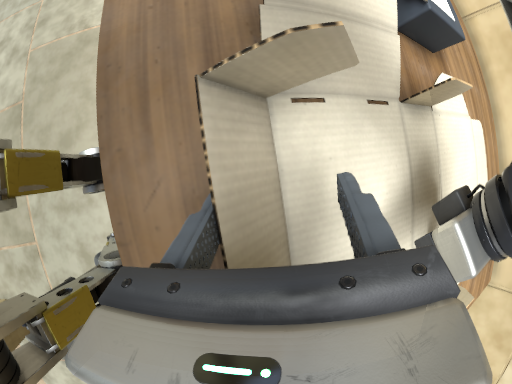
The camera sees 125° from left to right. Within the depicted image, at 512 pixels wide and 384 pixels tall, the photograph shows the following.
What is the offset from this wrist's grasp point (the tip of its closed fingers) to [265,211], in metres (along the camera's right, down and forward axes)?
(-0.010, 0.013, 0.021)

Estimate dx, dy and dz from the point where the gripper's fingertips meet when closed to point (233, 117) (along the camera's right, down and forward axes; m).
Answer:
(-0.031, -0.051, -0.003)

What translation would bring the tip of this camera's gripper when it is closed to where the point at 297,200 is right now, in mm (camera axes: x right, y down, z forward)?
(20, 6, 51)

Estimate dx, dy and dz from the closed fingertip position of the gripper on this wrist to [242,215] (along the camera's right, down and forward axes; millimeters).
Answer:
(-25, 14, -3)

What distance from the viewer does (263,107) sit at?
18.4 cm

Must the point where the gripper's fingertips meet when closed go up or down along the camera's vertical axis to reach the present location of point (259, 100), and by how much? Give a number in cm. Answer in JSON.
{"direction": "up", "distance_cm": 7.5}

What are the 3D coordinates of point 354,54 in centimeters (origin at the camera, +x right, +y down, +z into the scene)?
(6.5, -9.0, 12.6)

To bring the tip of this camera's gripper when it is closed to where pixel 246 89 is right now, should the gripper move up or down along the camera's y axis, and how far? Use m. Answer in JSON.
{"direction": "up", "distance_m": 0.076}

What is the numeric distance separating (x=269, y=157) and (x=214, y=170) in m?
0.07

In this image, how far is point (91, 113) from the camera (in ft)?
2.64

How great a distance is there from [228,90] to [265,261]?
0.406ft

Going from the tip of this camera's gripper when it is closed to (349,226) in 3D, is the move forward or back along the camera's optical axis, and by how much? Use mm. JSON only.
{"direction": "back", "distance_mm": 41}

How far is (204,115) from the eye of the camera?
126 mm

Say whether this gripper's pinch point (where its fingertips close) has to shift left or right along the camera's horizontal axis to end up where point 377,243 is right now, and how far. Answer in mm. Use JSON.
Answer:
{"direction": "right", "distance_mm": 29}

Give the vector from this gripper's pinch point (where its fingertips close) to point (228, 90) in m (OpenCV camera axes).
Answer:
(-0.035, -0.069, -0.006)

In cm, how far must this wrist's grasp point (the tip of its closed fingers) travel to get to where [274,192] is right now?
3.5

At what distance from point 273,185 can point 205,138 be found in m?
0.08

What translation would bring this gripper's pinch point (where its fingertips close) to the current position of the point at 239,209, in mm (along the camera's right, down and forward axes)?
(-27, 10, -5)

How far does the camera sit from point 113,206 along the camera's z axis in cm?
16.3

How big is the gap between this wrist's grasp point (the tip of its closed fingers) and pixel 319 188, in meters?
0.07
